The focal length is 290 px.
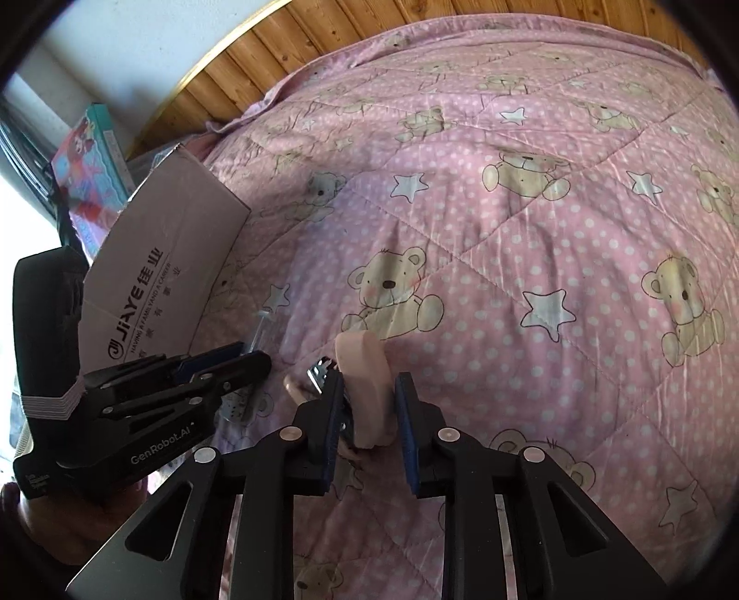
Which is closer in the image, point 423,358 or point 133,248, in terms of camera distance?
point 423,358

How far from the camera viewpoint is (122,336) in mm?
176

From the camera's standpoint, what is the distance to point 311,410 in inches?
3.64

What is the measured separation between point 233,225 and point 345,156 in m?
0.14

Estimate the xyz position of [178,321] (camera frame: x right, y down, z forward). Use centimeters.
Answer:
(-17.7, 1.4, 22.7)

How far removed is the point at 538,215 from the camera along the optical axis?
13.5 cm

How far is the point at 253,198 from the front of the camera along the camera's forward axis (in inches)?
12.20

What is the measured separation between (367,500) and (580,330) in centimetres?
12.9

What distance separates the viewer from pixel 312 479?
0.216ft

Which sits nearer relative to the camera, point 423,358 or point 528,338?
point 528,338

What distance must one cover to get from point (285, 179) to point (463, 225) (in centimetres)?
22.0

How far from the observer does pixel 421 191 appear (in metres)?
0.18

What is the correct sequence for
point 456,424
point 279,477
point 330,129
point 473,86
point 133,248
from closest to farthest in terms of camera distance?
point 279,477, point 456,424, point 133,248, point 473,86, point 330,129

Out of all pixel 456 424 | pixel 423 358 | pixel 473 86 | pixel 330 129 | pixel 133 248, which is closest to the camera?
pixel 456 424

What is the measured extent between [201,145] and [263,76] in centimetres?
23.5

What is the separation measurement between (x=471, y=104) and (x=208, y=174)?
27.2 centimetres

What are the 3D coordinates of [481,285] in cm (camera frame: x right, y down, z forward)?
(5.9, -1.1, 13.8)

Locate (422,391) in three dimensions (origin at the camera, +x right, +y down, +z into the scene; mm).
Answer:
(27, 40, 128)

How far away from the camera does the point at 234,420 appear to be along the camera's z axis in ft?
0.57

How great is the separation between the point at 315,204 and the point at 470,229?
0.14 meters

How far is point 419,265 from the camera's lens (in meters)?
0.16

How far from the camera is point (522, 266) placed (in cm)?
13.0

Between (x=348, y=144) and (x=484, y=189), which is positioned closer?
(x=484, y=189)
